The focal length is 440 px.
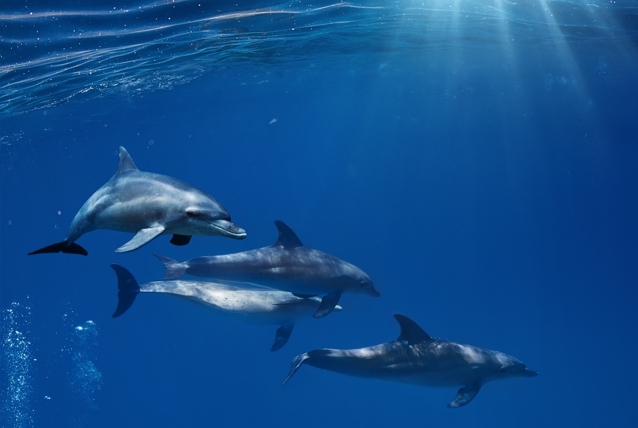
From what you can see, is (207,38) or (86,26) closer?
(86,26)

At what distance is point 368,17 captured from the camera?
15.3 m

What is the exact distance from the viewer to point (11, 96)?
17.2 metres

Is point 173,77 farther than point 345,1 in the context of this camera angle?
Yes

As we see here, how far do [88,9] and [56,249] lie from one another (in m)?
8.43

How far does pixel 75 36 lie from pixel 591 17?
18.6 meters

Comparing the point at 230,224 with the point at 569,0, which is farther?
the point at 569,0

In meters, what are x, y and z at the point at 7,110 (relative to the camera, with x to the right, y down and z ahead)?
(-13.90, -4.63, 19.86)

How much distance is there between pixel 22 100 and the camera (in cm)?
1859

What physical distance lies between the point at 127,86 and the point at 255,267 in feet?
52.6

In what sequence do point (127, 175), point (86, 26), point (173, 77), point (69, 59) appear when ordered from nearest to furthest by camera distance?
1. point (127, 175)
2. point (86, 26)
3. point (69, 59)
4. point (173, 77)

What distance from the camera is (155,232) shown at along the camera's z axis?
11.7 ft

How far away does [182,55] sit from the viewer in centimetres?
1683

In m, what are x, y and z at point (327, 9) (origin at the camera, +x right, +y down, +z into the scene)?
(0.27, -6.23, 13.55)

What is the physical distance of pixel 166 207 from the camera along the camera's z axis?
377cm

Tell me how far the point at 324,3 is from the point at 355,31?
484 cm

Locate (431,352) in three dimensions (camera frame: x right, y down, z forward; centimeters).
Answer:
(223, 273, 880)

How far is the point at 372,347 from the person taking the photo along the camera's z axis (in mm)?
8828

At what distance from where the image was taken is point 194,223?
368 cm

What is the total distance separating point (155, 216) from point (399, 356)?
6.35 meters

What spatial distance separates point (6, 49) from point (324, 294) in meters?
10.6

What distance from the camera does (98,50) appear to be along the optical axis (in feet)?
44.2

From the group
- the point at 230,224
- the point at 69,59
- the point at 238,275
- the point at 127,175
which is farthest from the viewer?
the point at 69,59
